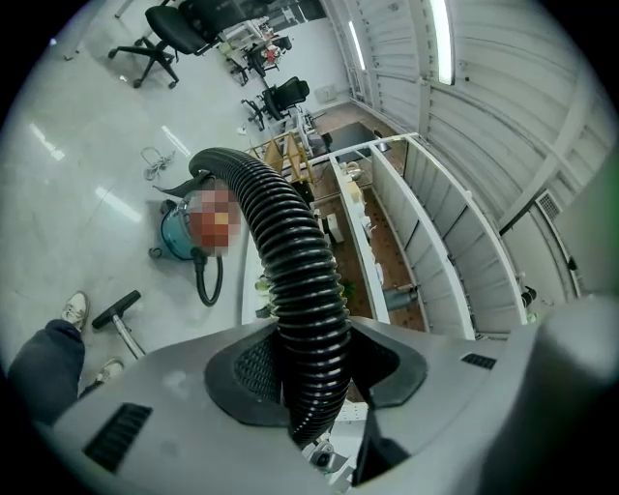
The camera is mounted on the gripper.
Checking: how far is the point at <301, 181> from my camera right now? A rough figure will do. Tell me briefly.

The depth is 53 inches.

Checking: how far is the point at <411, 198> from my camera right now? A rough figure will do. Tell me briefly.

The depth is 33 inches.

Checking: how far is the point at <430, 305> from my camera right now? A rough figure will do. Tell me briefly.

The depth is 36 inches.

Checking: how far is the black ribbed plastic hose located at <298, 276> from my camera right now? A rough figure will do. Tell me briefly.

The depth is 3 inches.

